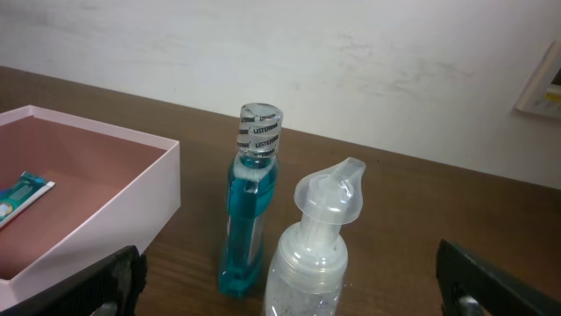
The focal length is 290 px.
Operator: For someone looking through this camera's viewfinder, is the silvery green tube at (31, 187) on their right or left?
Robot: Left
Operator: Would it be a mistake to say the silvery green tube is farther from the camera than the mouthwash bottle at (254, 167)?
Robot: No
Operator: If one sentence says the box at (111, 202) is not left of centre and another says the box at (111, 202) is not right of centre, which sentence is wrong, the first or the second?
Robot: The first
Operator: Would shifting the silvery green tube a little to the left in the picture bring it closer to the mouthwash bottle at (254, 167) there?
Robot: No
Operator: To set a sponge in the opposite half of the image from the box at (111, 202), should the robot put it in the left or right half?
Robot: Right
